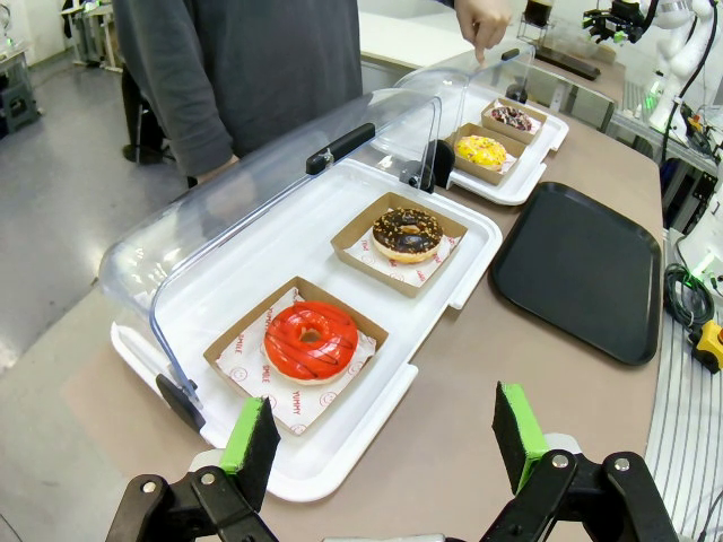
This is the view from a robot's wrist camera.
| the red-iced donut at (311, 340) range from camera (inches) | 16.2 |
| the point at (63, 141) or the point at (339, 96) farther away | point at (63, 141) |
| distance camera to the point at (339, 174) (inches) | 25.7 |
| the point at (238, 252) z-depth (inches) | 20.5 |
